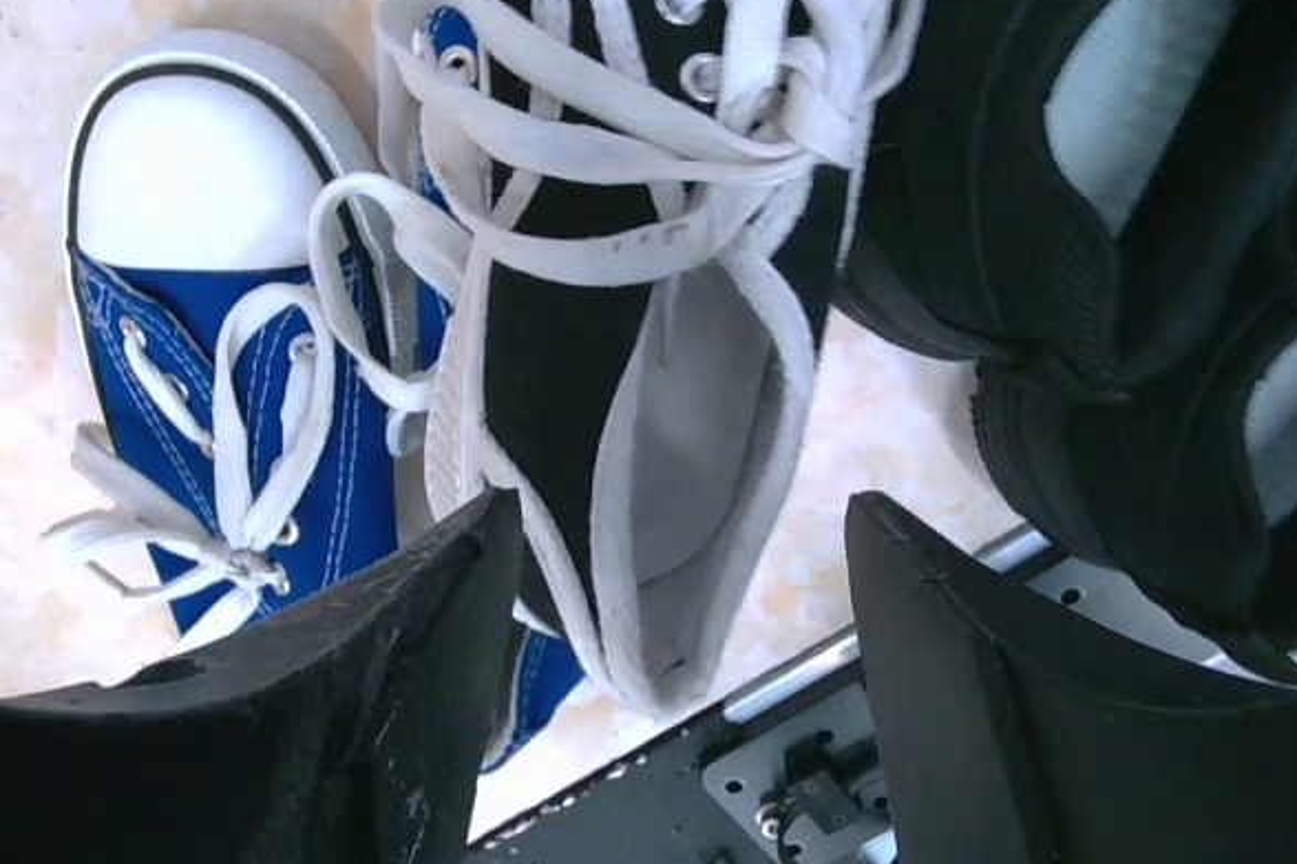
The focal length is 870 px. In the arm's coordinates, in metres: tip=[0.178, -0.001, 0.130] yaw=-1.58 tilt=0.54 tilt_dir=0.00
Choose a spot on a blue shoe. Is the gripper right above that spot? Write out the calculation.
Blue shoe: at (244, 460)
Spot straight below the gripper: (686, 456)
Gap right in the picture ≈ -0.113 m
Gap up in the picture ≈ -0.025 m
Picture right, in the arm's axes = (cos(yaw), sin(yaw)) = (cos(-1.58), sin(-1.58)) = (-0.009, -1.000)
Picture up, in the arm's axes = (-sin(yaw), cos(yaw)) = (1.000, -0.009)
Move = gap right × picture right + gap up × picture up = -0.113 × (-0.009, -1.000) + (-0.025) × (1.000, -0.009) = (-0.024, 0.113) m
Target = tip + move = (0.178, -0.001) + (-0.024, 0.113) = (0.154, 0.112) m
Length of the move = √((-0.024)² + 0.113²) = 0.116 m
Lined up (within 0.02 m)? 0.116 ≥ 0.02, so no
